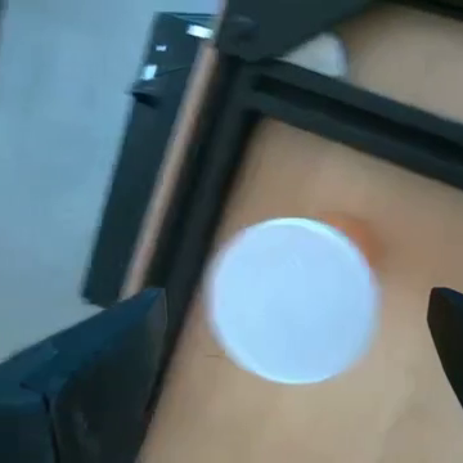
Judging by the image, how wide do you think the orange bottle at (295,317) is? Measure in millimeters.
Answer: About 47 mm.
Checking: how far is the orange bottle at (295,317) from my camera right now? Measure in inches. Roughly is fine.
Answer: Maybe 4 in.
